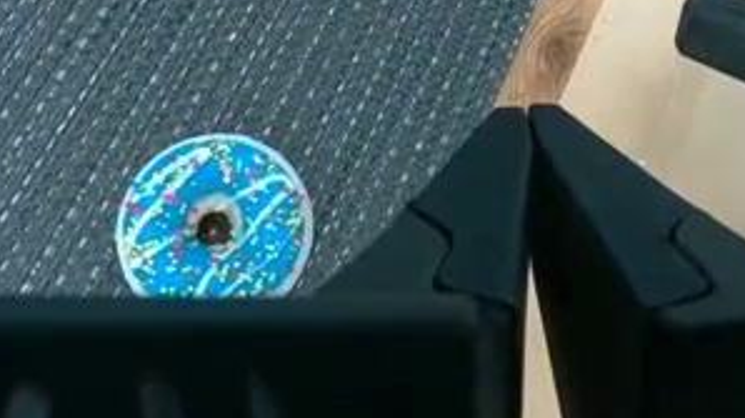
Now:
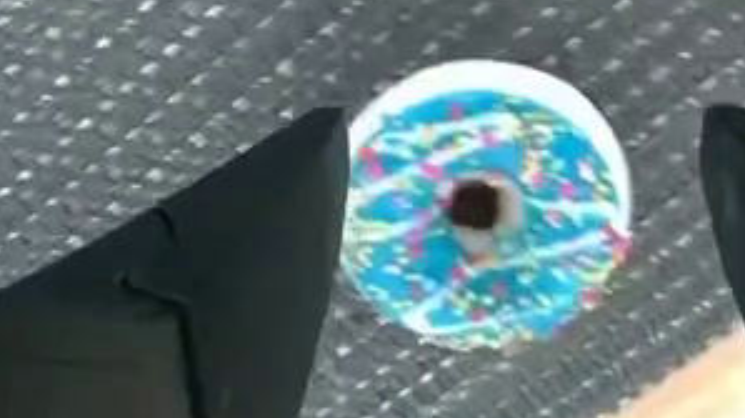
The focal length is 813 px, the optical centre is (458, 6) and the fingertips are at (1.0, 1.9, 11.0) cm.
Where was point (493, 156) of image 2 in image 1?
[203, 174]
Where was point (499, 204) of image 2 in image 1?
[228, 220]
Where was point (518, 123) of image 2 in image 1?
[209, 150]
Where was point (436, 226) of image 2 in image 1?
[190, 241]
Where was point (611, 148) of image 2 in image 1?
[263, 147]
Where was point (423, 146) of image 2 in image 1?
[160, 184]
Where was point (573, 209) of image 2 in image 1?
[260, 184]
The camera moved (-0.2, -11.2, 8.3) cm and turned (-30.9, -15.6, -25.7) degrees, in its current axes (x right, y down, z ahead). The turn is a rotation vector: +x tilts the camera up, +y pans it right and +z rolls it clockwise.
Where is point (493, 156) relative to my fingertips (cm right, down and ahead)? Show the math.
In image 1: (203, 174)
Lens distortion: small
With the camera's turn undone = (203, 174) rotated by (30.9, 15.6, 25.7) degrees = (475, -345)
Shift in y = -345 − 156 = -501 px
Pixels from centre = -345 − 6 = -351 px
Depth = (focal length × move down − pixels from centre × move ahead) ÷ shift = (813 × (-11.2) − (-351) × 8.3) ÷ (-501) = (-9105.6 − (-2913.3)) ÷ (-501) = -6192.3 ÷ (-501) = 12.4 cm
Right of the camera = (x − centre x) × depth ÷ focal length = (493 − 458) × 12.4 ÷ 813 = 0.5 cm
Down from the camera = (y − centre y) × depth ÷ focal length = (156 − 6) × 12.4 ÷ 813 = 2.3 cm
Offset = (right, down, depth) − fingertips = (0.5, 2.3, 12.4) − (1.0, 1.9, 11.0) = (-0.5, 0.4, 1.4) cm
Between the fingers? maybe
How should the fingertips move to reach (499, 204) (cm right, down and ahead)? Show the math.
In image 1: (228, 220)
Lens distortion: small
With the camera's turn undone = (228, 220) rotated by (30.9, 15.6, 25.7) degrees = (481, -289)
Shift in y = -289 − 204 = -493 px
Pixels from centre = -289 − 6 = -295 px
Depth = (focal length × move down − pixels from centre × move ahead) ÷ shift = (813 × (-11.2) − (-295) × 8.3) ÷ (-493) = (-9105.6 − (-2448.5)) ÷ (-493) = -6657.1 ÷ (-493) = 13.5 cm
Right of the camera = (x − centre x) × depth ÷ focal length = (499 − 458) × 13.5 ÷ 813 = 0.7 cm
Down from the camera = (y − centre y) × depth ÷ focal length = (204 − 6) × 13.5 ÷ 813 = 3.3 cm
Offset = (right, down, depth) − fingertips = (0.7, 3.3, 13.5) − (1.0, 1.9, 11.0) = (-0.3, 1.4, 2.5) cm
Between the fingers? no
